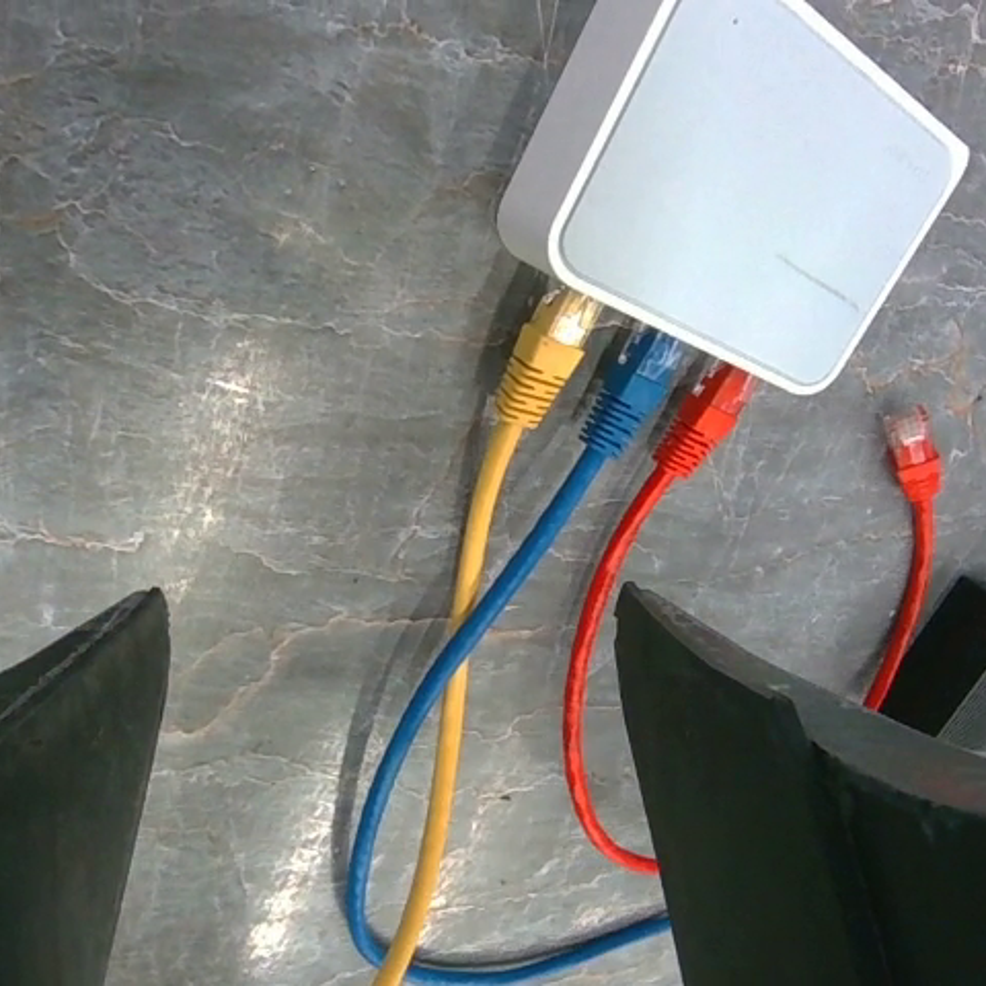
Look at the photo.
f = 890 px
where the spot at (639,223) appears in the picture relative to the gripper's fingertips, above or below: above
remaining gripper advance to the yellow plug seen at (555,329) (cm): 7.4
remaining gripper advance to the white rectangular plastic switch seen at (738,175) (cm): 8.7
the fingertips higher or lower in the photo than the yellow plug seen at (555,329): lower
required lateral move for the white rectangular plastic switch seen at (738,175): right
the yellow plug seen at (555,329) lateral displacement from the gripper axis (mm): right: 36
